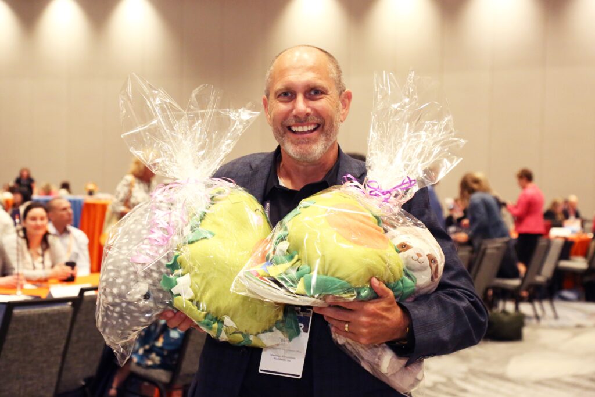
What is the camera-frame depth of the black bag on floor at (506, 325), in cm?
607.0
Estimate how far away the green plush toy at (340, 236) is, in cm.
116.8
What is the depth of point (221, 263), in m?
1.240
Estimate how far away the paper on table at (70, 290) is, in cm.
340.8
